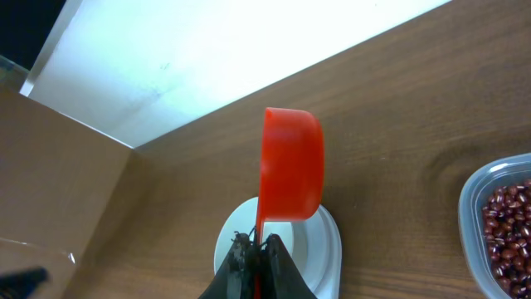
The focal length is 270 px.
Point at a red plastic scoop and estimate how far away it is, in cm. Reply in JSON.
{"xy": [292, 166], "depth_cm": 10.2}
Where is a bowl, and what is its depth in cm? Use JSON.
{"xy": [504, 173], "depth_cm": 20.3}
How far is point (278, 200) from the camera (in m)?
0.10
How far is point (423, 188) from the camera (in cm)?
30.0
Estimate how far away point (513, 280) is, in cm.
18.2
